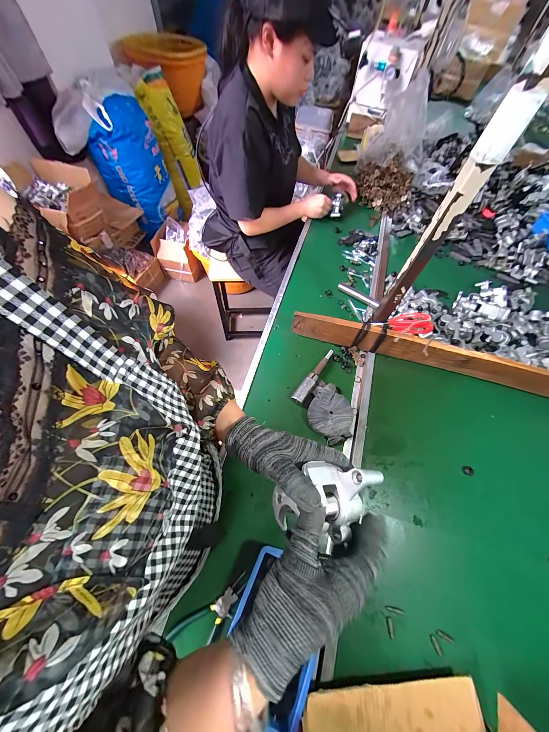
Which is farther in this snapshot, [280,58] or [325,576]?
[280,58]

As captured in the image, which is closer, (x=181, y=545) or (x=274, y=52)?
(x=181, y=545)

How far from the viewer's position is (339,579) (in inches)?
7.96

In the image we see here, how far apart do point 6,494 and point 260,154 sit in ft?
2.985

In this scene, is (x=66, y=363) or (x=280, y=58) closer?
(x=66, y=363)

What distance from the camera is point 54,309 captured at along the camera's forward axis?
176 millimetres

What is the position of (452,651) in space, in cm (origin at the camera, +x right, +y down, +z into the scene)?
(30.7, 49.2, 42.7)

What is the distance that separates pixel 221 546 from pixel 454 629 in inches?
17.39

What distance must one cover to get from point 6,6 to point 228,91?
1.169 meters

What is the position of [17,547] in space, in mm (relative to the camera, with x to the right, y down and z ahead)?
(-140, 99, 142)

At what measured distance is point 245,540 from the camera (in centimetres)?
49.3

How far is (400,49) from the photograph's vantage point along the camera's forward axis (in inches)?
42.47

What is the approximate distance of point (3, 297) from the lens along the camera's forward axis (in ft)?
0.510

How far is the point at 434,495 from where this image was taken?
21.41 inches

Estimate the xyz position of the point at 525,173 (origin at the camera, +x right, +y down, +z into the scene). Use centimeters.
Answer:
(104.4, -80.0, 106.4)

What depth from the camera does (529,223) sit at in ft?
3.129

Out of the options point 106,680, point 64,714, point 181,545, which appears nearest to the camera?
point 64,714

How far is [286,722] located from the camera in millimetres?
367

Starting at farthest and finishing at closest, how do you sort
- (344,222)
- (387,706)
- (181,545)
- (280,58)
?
1. (344,222)
2. (280,58)
3. (387,706)
4. (181,545)

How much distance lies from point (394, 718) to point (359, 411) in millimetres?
479

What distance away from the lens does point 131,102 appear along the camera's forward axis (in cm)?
138.0

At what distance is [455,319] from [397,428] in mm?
347

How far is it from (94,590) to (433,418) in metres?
0.681
